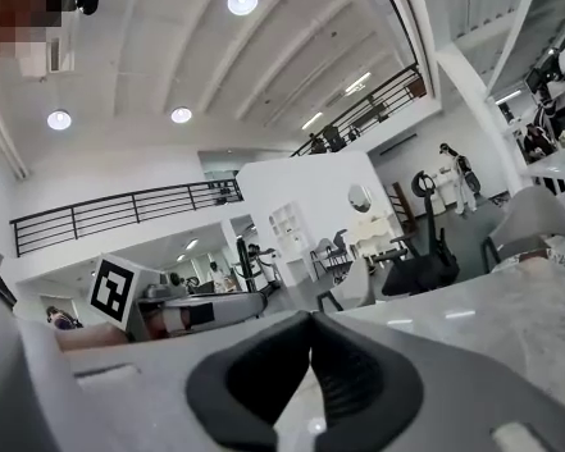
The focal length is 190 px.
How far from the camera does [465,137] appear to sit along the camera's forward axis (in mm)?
3486

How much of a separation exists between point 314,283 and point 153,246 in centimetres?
462.6

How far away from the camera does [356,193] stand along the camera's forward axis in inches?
143.19

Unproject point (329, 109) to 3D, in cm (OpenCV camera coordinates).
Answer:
(197.0, -513.8, 747.9)

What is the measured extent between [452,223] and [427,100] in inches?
117.14

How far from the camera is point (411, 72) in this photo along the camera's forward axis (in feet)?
12.380

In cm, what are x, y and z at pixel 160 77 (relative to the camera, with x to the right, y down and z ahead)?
(-363.5, -414.8, 431.8)

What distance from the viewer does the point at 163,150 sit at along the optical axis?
552.1 centimetres

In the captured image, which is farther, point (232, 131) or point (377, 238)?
point (232, 131)

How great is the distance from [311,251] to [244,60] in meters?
5.986

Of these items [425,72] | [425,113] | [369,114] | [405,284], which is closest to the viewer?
[405,284]

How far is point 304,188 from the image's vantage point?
450.9cm

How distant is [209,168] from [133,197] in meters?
2.698

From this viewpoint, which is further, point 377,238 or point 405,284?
point 377,238

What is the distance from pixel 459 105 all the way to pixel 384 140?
8.192ft

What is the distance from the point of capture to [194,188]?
5.737 m

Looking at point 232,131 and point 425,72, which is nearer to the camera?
point 425,72

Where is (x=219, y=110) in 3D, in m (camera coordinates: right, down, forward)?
(-2.467, -4.289, 6.566)

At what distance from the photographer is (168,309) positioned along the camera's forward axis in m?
0.182

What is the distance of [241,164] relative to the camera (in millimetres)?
7298

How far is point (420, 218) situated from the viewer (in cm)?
467.1

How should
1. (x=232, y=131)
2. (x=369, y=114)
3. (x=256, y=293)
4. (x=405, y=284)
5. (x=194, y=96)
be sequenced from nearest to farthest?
(x=256, y=293) < (x=405, y=284) < (x=369, y=114) < (x=194, y=96) < (x=232, y=131)

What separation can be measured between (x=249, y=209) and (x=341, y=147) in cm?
342.9
